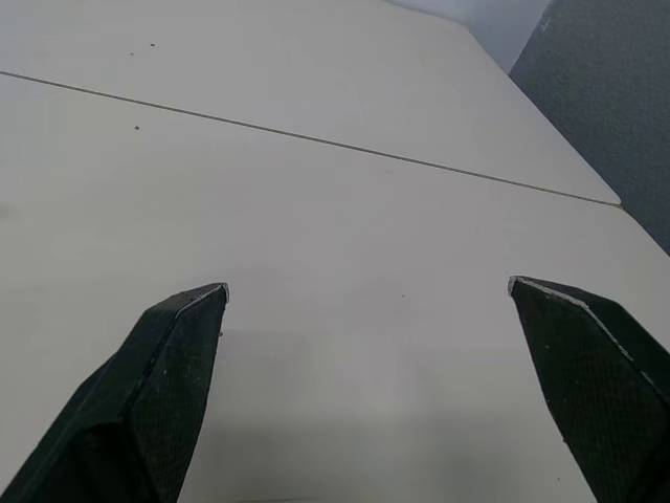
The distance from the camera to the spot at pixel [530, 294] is 9.6 centimetres.
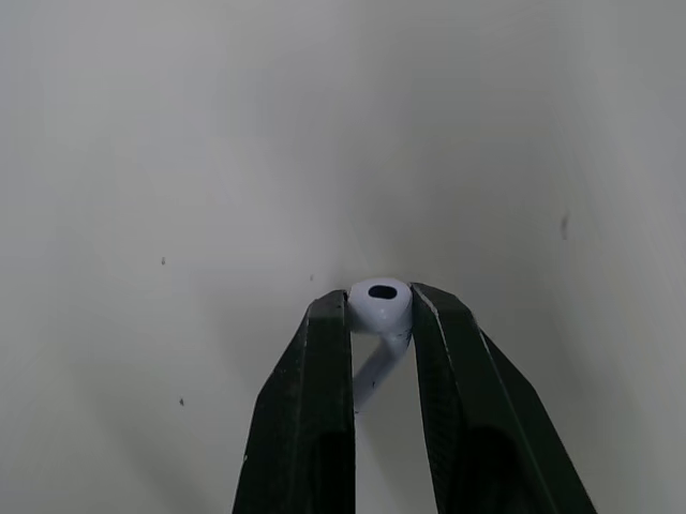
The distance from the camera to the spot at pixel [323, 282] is 11.6 centimetres.
